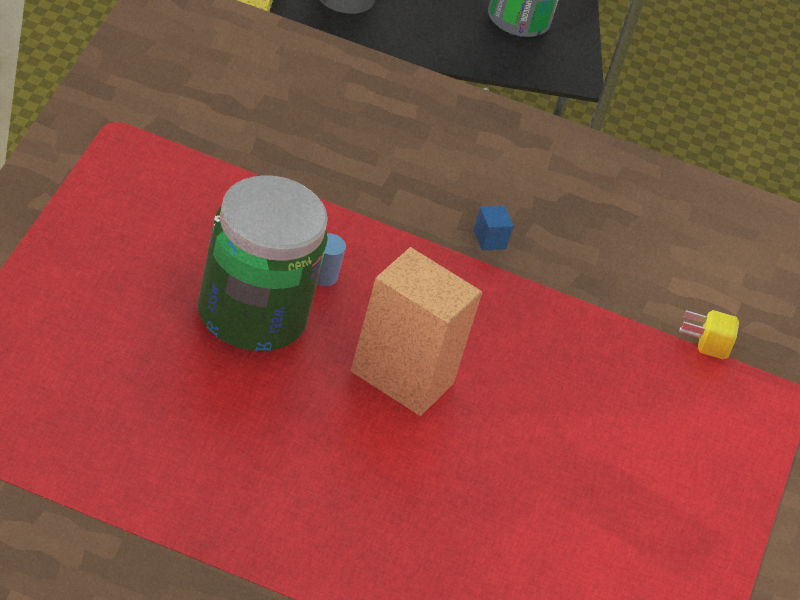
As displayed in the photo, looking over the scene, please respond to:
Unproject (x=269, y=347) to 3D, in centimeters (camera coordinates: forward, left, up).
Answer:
(178.2, 9.3, -3.4)

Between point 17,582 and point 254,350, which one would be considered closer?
point 17,582

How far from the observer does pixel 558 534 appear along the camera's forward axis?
1.724m

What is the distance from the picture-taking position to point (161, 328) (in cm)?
178.7

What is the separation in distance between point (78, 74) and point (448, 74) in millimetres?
1012

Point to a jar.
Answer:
(263, 263)

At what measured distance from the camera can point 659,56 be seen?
3.439 m

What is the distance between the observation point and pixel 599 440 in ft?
5.891

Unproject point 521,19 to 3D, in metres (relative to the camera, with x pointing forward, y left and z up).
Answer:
(2.977, -0.144, 0.333)

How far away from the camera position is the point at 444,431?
5.812 ft

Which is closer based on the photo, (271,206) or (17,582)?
(17,582)

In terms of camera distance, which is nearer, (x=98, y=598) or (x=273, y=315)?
(x=98, y=598)

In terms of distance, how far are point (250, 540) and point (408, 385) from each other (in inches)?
6.95

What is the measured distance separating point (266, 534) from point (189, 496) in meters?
0.059

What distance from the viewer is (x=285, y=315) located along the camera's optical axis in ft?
5.787

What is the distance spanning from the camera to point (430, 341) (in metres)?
1.731

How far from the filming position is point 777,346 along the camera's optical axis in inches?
74.97

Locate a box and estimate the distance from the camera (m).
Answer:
[415,330], 1.733 m

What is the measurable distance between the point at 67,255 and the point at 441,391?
290 mm
